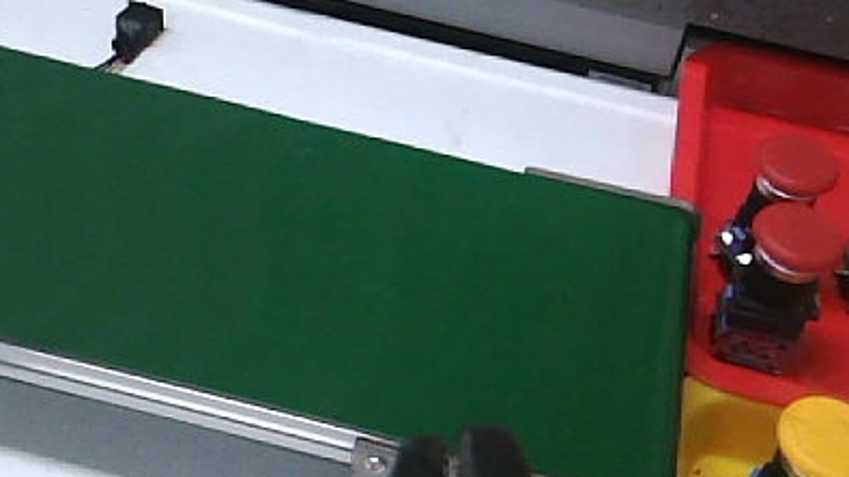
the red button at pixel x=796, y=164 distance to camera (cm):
47
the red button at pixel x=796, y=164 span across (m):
0.04
